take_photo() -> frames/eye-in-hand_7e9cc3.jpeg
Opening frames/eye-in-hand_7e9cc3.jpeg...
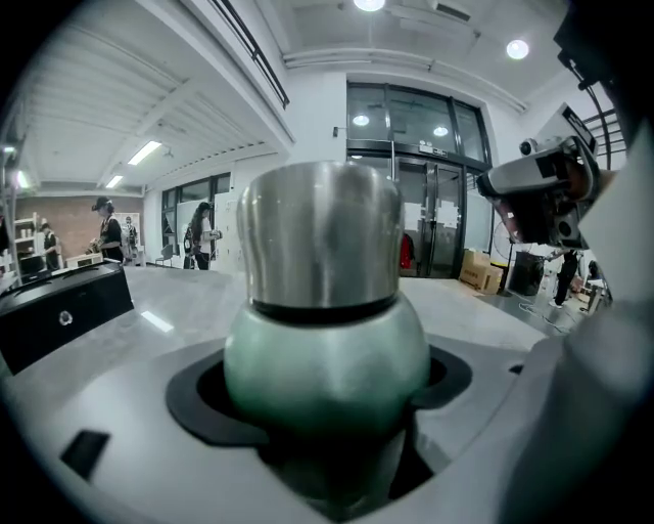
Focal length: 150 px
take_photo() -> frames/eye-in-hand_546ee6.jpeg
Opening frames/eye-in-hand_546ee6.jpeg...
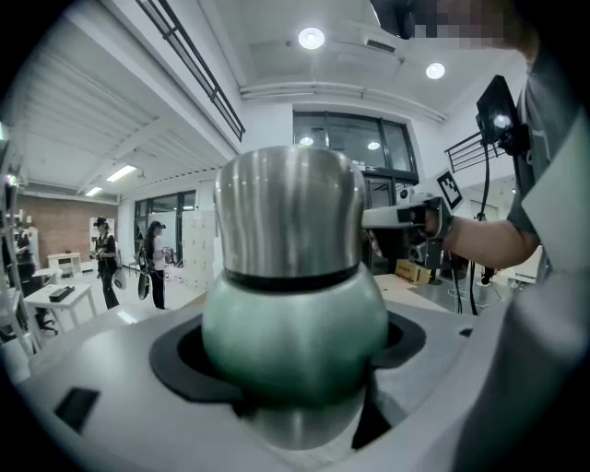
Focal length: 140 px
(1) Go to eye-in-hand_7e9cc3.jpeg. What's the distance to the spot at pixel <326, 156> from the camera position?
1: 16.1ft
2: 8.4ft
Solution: 2
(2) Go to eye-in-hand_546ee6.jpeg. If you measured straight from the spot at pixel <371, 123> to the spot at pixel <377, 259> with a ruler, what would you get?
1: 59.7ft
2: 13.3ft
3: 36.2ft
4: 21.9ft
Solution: 2
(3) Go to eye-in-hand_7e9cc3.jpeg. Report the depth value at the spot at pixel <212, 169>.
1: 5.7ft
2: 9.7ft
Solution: 2
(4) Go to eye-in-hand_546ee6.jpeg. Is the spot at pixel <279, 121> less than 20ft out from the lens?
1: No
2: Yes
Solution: 2
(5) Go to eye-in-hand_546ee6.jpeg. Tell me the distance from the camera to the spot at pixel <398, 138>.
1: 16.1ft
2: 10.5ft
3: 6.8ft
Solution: 2
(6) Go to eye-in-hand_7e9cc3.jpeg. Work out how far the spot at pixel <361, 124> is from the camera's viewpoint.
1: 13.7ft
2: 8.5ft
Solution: 2
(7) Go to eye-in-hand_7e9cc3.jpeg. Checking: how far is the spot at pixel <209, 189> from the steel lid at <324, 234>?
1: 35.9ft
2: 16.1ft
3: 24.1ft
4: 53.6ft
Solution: 2
